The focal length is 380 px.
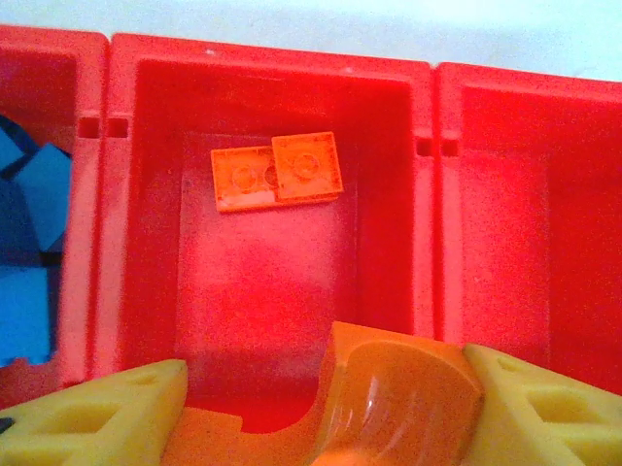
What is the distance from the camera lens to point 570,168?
0.710 feet

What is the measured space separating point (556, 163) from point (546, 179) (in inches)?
0.44

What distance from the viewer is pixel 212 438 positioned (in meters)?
0.084

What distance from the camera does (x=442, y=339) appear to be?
14.0 cm

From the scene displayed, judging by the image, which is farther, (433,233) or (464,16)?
(464,16)

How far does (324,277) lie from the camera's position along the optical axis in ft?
0.697

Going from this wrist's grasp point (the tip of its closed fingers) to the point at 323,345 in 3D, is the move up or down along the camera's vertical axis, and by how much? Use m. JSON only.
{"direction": "down", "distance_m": 0.027}

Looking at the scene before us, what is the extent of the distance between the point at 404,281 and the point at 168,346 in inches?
4.70

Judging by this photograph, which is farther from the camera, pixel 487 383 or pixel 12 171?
pixel 12 171

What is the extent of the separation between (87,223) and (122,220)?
1.1cm

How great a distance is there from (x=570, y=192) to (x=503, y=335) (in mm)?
91

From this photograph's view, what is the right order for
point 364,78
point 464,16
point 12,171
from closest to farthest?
point 364,78, point 12,171, point 464,16

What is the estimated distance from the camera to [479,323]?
225mm

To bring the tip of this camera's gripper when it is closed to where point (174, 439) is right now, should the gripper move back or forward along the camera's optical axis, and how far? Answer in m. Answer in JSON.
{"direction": "back", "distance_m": 0.017}

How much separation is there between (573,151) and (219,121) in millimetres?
196

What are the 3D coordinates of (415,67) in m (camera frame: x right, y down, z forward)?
(0.040, -0.064, 0.147)

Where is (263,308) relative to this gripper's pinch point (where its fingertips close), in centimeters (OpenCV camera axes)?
(-2.7, 0.6, 11.4)

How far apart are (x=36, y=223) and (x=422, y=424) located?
173 millimetres

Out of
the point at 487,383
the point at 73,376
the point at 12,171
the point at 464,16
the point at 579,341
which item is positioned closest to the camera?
the point at 487,383

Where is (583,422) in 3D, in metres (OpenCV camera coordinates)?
(0.045, 0.031, 0.062)

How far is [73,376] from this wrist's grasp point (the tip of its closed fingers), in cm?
8.6

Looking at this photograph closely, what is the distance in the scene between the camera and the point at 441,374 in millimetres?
81

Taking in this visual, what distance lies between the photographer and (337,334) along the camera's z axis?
0.087 metres

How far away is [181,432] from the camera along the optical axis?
0.080 metres

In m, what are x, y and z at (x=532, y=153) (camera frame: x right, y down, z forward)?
(0.136, -0.048, 0.233)

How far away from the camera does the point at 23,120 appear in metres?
0.191
